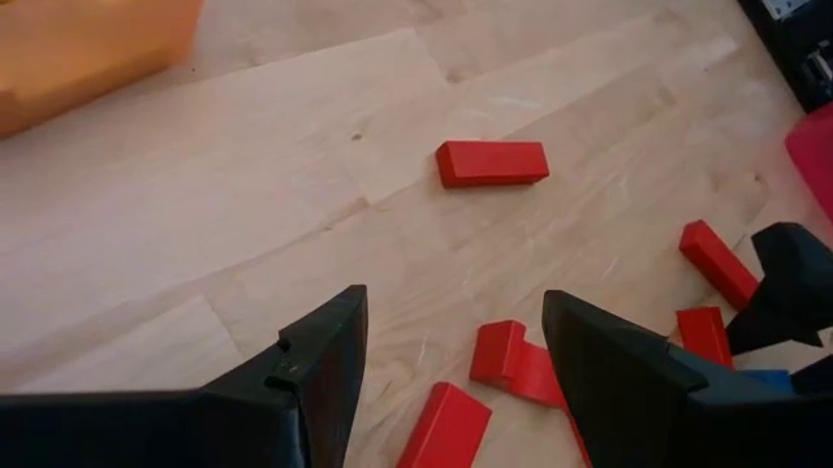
State whether the blue block at pixel (773, 376) appears left or right of the gripper.
=> Right.
State whether the long red block at pixel (704, 248) appears left or right of the gripper.
=> Right.
By how much should the gripper move forward to bring its tips level with the long red block at pixel (704, 248) (millimeters)?
=> ~220 mm.
What's the approach-axis offset to the blue block at pixel (773, 376) from the fingertips (millimeters)?
=> ~164 mm.
